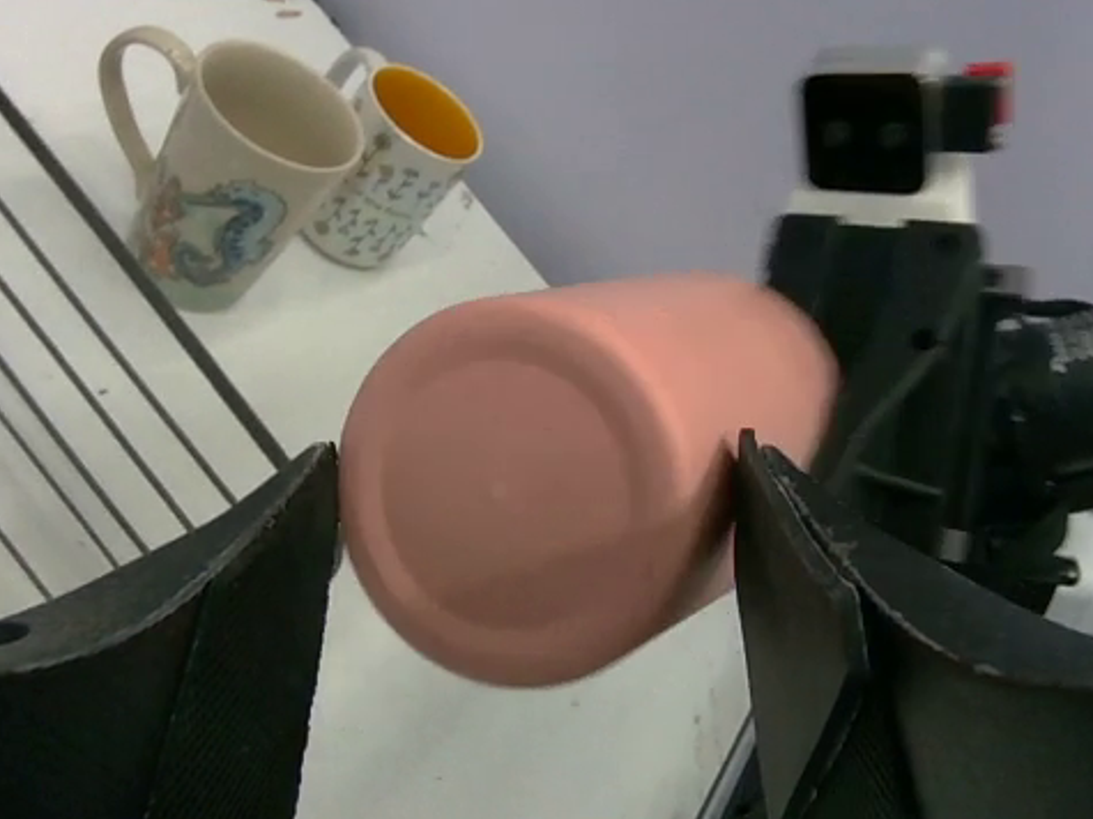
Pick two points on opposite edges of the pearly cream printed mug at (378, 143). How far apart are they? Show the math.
Physical size ≈ 13.9 cm
Opposite edges: (306, 234), (432, 78)
Size in the image = √((432 − 306)² + (234 − 78)²) = 201 px
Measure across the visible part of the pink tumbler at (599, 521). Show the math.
Physical size ≈ 5.5 cm
Opposite edges: (566, 289), (619, 656)
Size in the image = √((619 − 566)² + (656 − 289)²) = 371 px
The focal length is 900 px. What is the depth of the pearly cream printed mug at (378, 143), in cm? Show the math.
Distance = focal length × physical size ÷ size in the image = 900 × 13.9 ÷ 201 = 62.2 cm
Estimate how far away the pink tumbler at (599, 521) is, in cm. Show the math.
Distance = focal length × physical size ÷ size in the image = 900 × 5.5 ÷ 371 = 13.3 cm
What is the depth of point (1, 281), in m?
0.448
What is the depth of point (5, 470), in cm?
40.7
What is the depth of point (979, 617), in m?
0.078
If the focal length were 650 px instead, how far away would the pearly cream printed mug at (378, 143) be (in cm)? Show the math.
Distance = focal length × physical size ÷ size in the image = 650 × 13.9 ÷ 201 = 45.0 cm
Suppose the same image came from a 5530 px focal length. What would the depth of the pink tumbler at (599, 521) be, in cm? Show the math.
Distance = focal length × physical size ÷ size in the image = 5530 × 5.5 ÷ 371 = 82.0 cm
